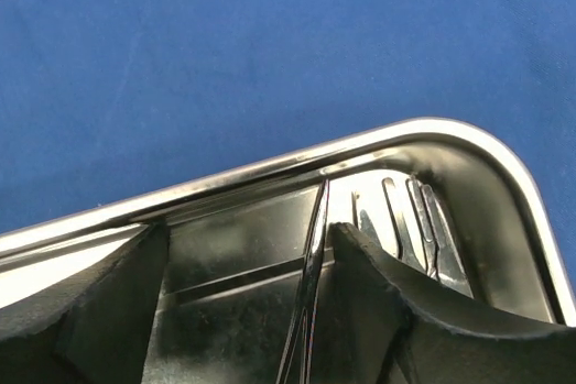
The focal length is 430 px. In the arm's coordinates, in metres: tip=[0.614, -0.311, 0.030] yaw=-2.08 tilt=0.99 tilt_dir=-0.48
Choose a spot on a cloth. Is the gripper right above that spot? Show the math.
Cloth: at (249, 26)
Spot straight below the gripper: (251, 230)
Gap right in the image ~ -0.002 m
Gap up in the image ~ 0.074 m
Image right, in the arm's axes = (cos(yaw), sin(yaw)) = (cos(-2.08), sin(-2.08)) = (-0.487, -0.873)
Image up, in the arm's axes = (-sin(yaw), cos(yaw)) = (0.873, -0.487)
Move = gap right * image right + gap up * image up = -0.002 * (-0.487, -0.873) + 0.074 * (0.873, -0.487) = (0.066, -0.034) m
Goal = tip + move = (0.614, -0.311) + (0.066, -0.034) = (0.680, -0.345) m
Distance to move = sqrt(0.066**2 + (-0.034)**2) = 0.074 m
Lined up (within 0.02 m)? 0.074 >= 0.02, so no
